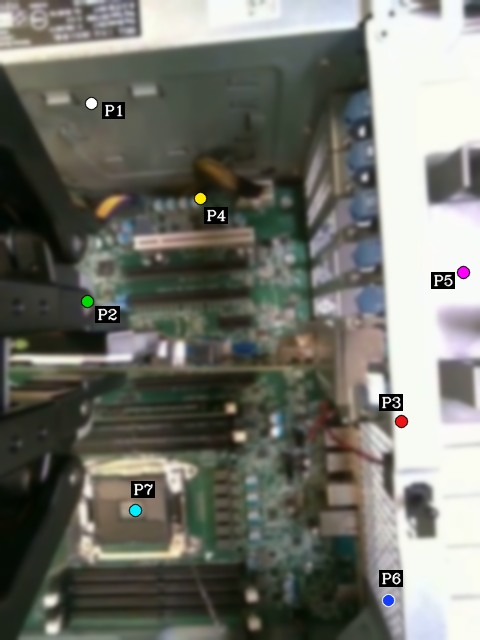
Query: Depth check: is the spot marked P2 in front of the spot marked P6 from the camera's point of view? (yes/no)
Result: Yes.
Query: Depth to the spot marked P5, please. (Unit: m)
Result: Estimated at 0.298 m.
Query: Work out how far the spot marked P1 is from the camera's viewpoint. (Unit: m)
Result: I'd say 0.176 m.
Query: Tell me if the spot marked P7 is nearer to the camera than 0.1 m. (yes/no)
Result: No.
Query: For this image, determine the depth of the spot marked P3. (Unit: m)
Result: 0.136 m or so.
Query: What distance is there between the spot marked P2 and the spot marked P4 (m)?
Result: My estimate is 0.194 m.
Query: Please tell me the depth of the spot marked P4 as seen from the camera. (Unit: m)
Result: Its depth is about 0.284 m.
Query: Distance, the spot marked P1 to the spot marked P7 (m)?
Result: It comes to 0.268 m.
